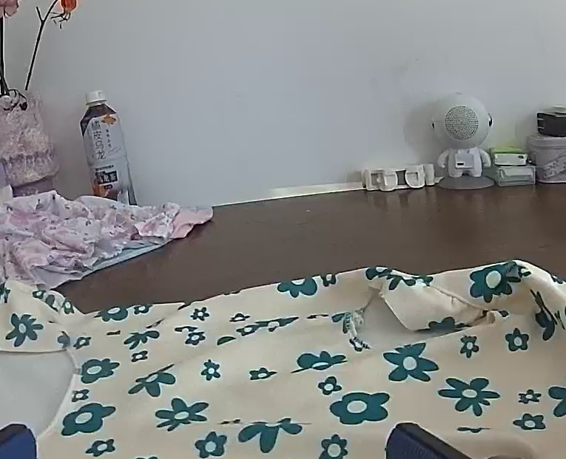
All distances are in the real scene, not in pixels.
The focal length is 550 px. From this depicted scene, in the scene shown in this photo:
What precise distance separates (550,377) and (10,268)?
0.54 meters

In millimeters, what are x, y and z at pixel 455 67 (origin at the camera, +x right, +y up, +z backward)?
(261, 245, -778)

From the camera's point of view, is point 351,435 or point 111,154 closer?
point 351,435

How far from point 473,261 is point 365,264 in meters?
0.10

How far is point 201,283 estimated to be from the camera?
1.621 ft

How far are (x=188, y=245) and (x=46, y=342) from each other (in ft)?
0.91

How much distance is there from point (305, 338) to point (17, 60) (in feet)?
2.53

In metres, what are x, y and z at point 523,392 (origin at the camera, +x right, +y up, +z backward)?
(0.120, -0.076, -0.244)

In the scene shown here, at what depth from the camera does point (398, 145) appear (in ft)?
2.68

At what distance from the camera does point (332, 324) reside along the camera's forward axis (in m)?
0.32

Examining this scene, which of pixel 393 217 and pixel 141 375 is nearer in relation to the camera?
pixel 141 375

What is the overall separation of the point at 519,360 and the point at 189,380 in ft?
0.61

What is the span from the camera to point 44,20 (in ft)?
2.43

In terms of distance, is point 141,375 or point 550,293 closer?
point 550,293

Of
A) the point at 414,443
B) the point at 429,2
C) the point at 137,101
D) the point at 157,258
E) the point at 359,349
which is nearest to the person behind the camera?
the point at 414,443

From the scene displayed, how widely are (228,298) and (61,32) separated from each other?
0.66 m

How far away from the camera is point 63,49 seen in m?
0.84

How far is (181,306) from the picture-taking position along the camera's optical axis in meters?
0.41

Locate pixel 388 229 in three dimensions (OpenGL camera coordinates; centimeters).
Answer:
(11.3, 0.1, -58.7)

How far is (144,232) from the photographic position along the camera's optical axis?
0.64 m

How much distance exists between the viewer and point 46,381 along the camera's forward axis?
32.7 cm

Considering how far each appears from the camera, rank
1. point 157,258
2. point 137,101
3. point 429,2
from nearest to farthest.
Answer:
1. point 157,258
2. point 429,2
3. point 137,101

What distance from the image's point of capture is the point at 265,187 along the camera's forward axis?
2.816 ft
